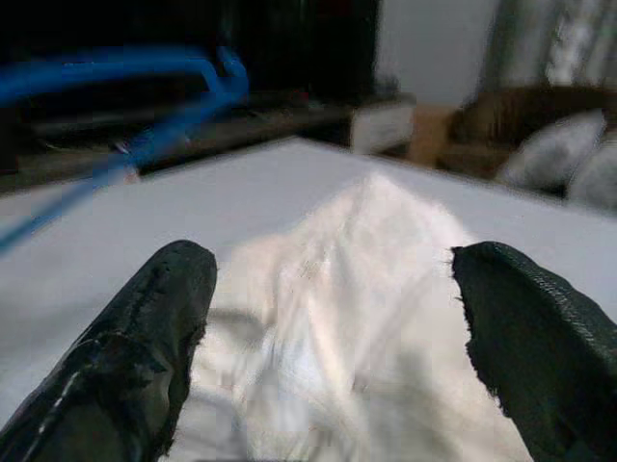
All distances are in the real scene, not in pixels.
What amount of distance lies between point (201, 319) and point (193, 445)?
169mm

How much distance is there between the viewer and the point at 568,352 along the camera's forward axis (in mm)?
63

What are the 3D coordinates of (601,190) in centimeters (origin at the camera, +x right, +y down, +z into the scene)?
(73.1, -8.9, 96.1)

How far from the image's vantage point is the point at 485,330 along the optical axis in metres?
0.087

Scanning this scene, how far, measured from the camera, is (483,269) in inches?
3.49

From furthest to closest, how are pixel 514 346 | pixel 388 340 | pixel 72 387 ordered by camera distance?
pixel 388 340
pixel 514 346
pixel 72 387

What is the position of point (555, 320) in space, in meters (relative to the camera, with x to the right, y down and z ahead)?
(0.043, 0.016, 0.066)

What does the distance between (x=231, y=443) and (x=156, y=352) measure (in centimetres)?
17.9

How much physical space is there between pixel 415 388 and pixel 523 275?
155mm

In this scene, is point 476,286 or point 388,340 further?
point 388,340

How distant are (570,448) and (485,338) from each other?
0.026 metres

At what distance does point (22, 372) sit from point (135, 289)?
0.292 metres

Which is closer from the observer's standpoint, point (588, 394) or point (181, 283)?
point (588, 394)

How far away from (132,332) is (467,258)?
7.6cm

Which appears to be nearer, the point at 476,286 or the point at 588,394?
the point at 588,394

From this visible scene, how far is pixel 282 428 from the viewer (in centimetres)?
18.9

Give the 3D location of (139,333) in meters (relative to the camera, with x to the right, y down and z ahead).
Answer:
(-0.027, 0.018, 0.064)

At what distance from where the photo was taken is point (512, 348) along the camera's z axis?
0.252ft

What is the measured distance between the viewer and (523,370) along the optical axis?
0.073 metres

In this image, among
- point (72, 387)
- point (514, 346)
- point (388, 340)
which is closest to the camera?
point (72, 387)

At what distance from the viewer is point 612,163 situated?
3.074 feet

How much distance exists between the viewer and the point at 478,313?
9.0 centimetres

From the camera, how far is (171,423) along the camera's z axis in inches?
2.72
